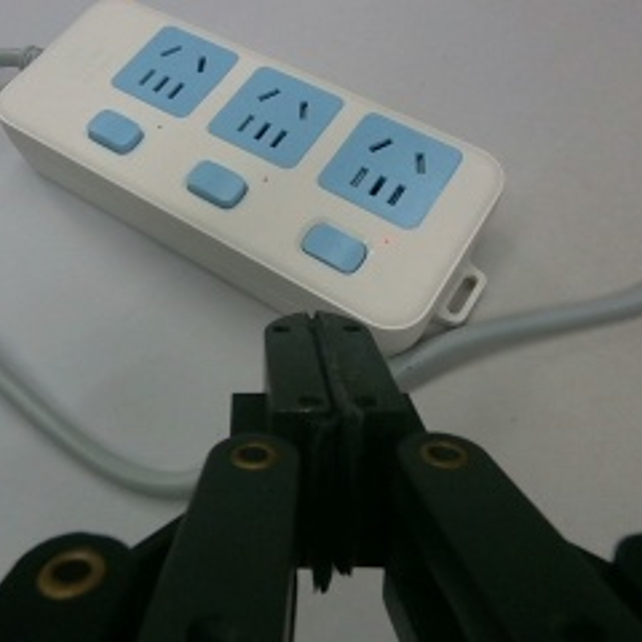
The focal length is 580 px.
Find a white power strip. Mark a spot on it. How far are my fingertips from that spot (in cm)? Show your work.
Where the fingertips would meet: pixel (317, 354), depth ≈ 11.2 cm
White power strip: pixel (306, 191), depth ≈ 17.5 cm
Forward = object depth - fingertip depth = 17.5 - 11.2 = 6.3 cm
Right of the fingertips ≈ 0.3 cm
Down from the fingertips ≈ -4.6 cm
Total distance = √(forward² + right² + down²) = √(6.3² + 0.3² + (-4.6)²) = 7.8 cm
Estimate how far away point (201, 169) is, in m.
0.18
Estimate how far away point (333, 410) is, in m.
0.08
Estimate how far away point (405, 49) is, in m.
0.24
